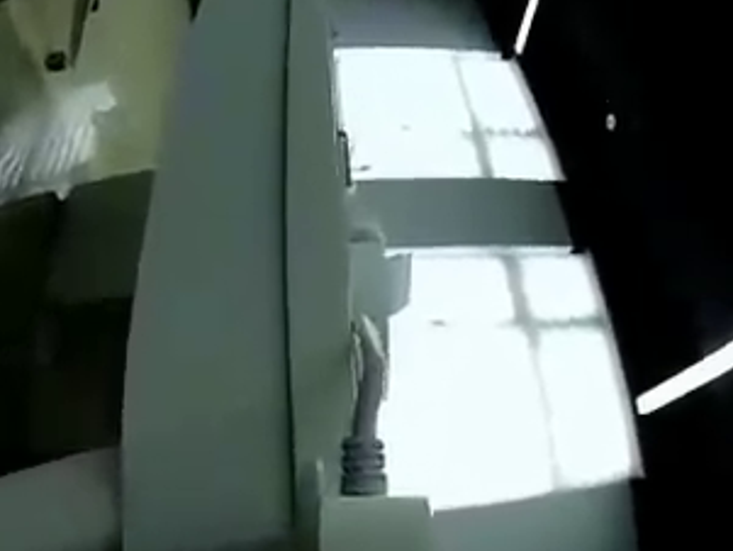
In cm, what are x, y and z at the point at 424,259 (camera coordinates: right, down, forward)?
(37.1, -10.5, 325.4)

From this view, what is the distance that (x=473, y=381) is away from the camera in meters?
2.86

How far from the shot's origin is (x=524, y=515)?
2456mm

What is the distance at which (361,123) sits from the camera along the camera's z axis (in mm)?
3876

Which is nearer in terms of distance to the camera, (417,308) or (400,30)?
(417,308)

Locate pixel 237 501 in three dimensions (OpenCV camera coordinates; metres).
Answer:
(-0.030, 0.051, 0.106)

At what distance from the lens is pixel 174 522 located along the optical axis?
101mm

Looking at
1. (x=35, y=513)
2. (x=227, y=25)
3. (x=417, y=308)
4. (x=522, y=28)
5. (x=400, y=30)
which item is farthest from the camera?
(x=400, y=30)

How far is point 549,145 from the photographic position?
390.8cm

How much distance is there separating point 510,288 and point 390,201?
976mm

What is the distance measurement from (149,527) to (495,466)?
2792 millimetres

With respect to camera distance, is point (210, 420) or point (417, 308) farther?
point (417, 308)

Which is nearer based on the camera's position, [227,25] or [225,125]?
[225,125]

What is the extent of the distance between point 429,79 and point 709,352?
310.3cm

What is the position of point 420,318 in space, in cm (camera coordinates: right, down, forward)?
(32.2, 25.3, 304.8)

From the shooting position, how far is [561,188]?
3.62 m

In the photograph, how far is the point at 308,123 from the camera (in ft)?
0.53

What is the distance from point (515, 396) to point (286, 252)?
114.60 inches

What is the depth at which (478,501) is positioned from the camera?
2.50 metres

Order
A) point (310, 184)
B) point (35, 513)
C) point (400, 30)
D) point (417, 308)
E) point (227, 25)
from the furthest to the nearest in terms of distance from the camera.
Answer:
point (400, 30) → point (417, 308) → point (227, 25) → point (310, 184) → point (35, 513)

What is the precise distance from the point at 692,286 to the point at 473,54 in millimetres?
3006

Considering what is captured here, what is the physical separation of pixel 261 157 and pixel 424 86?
434.5 centimetres

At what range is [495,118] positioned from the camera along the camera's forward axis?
401.9 cm
